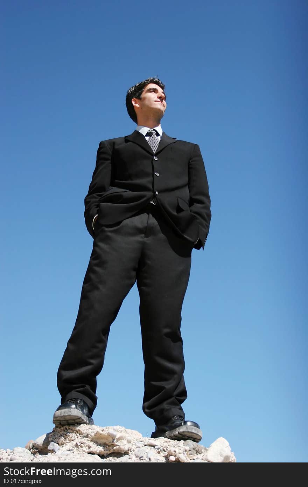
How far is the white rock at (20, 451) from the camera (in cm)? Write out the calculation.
Opposite edges: (12, 449), (31, 454)
True span ~ 14.4 cm
Span in pixels = sqrt((31 - 12)**2 + (454 - 449)**2) = 20 px
Focal length ~ 540 px
Depth = focal length * true span / span in pixels = 540 * 14.4 / 20 = 388.8 cm
